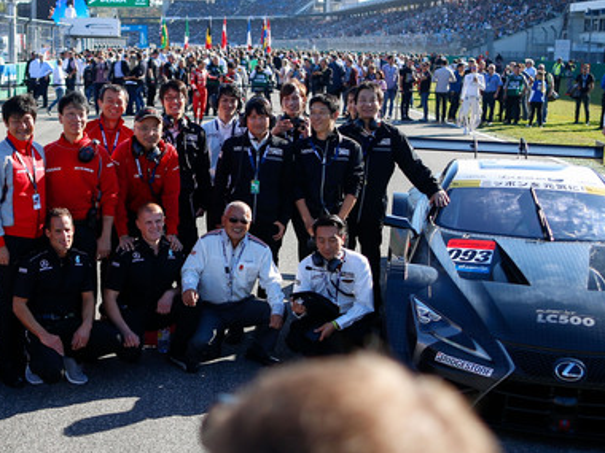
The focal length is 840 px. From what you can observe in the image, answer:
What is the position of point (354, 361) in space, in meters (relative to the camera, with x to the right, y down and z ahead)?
(0.05, 0.14, 0.91)

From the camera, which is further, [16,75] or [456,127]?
[16,75]

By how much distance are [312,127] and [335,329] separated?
1825 mm

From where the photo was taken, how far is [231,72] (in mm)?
26592

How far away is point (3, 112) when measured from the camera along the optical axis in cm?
553

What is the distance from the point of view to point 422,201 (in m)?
7.00

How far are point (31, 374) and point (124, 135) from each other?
207 centimetres

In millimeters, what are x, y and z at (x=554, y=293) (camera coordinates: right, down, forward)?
(1443, 390, 5175)

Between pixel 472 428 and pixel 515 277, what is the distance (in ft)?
15.4

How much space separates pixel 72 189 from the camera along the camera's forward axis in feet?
18.4

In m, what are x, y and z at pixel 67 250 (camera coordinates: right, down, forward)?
(-1.50, 0.15, 5.22)

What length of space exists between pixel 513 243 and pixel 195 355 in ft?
7.30

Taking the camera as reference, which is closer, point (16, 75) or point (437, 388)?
point (437, 388)

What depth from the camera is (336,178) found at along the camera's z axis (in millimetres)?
6679

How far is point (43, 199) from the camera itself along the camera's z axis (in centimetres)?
540

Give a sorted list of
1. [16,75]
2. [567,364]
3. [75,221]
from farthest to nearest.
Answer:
[16,75] → [75,221] → [567,364]

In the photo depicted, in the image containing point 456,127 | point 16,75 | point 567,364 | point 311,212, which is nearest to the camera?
point 567,364

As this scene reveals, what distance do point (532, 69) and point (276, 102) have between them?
9.66m

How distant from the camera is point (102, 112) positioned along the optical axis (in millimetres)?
6216

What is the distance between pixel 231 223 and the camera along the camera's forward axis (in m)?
5.80

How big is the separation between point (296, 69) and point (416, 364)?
90.7ft

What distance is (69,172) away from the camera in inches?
220

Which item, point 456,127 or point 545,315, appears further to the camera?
point 456,127
